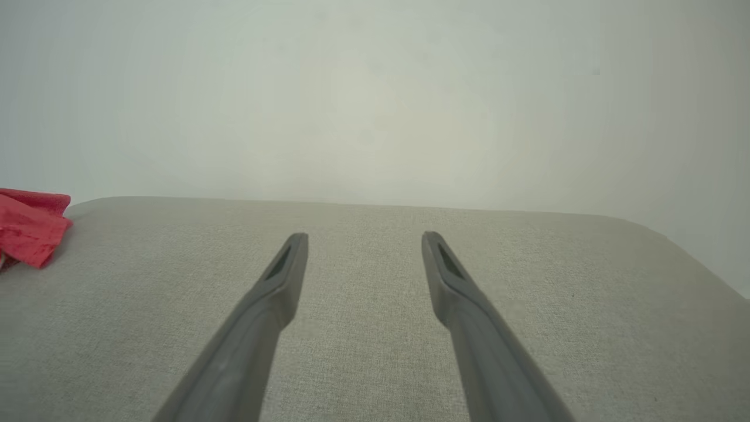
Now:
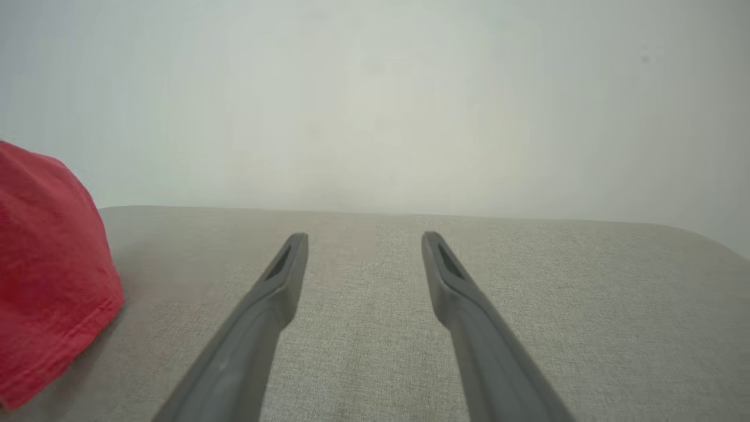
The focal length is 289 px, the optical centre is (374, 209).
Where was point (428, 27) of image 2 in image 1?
[413, 39]
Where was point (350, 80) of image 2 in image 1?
[339, 85]
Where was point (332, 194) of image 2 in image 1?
[319, 195]
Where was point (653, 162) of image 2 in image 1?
[614, 167]
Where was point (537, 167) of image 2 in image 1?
[511, 171]
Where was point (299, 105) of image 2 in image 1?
[288, 108]
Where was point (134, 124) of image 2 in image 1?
[119, 122]
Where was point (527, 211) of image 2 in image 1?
[503, 213]
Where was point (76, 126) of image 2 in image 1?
[57, 122]
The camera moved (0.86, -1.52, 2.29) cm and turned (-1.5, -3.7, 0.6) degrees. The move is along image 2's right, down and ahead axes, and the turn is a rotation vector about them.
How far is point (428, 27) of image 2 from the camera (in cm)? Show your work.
Same point in image 1: (413, 39)
Lens distortion: small
With the camera's turn undone = (413, 39) rotated by (1.5, 3.7, -0.6) degrees = (431, 26)
Shift in x = 431 - 428 = 3 px, too small to triangulate
Depth ≈ 41.8 cm
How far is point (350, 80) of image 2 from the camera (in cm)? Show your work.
Same point in image 1: (339, 85)
Lens distortion: small
With the camera's turn undone = (339, 85) rotated by (1.5, 3.7, -0.6) degrees = (356, 77)
Shift in x = 356 - 350 = 6 px, too small to triangulate
Depth ≈ 47.8 cm
